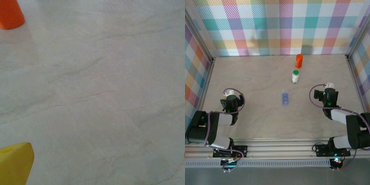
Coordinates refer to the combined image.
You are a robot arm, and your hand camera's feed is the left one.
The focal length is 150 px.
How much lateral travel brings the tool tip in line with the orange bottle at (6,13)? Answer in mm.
Left by 179 millimeters

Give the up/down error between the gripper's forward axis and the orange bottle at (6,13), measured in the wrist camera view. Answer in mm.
Up by 82 millimeters

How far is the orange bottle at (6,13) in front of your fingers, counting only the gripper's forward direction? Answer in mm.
Roughly 232 millimeters

